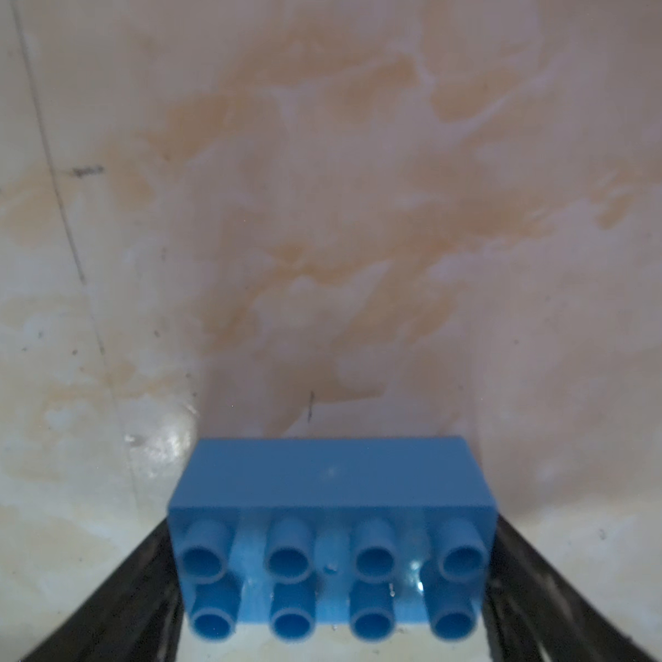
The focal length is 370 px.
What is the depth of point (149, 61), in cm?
6.5
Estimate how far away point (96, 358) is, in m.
0.083
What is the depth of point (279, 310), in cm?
7.9
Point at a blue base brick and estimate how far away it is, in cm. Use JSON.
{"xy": [369, 518], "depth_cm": 7.2}
